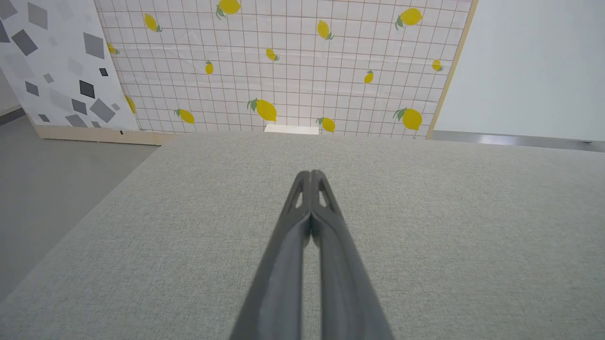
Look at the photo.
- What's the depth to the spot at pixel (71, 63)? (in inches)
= 34.7
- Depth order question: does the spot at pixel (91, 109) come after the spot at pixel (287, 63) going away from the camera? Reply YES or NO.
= YES.
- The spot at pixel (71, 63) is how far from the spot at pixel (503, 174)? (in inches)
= 55.1
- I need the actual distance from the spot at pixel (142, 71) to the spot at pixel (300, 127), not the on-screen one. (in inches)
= 25.8
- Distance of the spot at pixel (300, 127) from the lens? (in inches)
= 39.0
